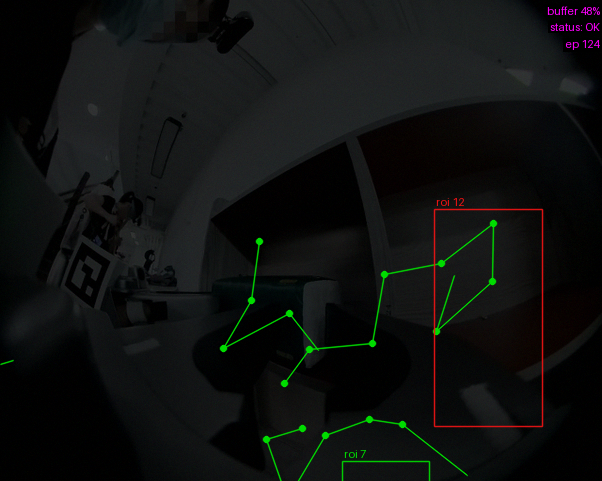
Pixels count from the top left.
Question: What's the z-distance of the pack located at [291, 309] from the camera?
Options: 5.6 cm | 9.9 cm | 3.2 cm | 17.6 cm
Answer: 9.9 cm

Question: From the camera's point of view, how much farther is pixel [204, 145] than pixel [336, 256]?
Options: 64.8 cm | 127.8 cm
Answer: 127.8 cm

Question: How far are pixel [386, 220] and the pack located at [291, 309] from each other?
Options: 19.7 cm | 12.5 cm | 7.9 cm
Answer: 19.7 cm

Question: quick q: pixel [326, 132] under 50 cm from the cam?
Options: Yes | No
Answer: Yes

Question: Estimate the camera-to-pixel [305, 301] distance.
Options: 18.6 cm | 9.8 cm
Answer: 9.8 cm

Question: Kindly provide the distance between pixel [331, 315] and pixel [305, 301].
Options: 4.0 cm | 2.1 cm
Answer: 2.1 cm

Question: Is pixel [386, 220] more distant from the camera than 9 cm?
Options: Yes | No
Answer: Yes

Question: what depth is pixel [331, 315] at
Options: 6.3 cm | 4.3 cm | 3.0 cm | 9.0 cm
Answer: 9.0 cm

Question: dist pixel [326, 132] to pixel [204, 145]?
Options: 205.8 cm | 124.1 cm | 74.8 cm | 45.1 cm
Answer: 205.8 cm

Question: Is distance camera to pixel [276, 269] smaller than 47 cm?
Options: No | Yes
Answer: Yes

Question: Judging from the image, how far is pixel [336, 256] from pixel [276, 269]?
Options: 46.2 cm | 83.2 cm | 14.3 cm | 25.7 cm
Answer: 14.3 cm

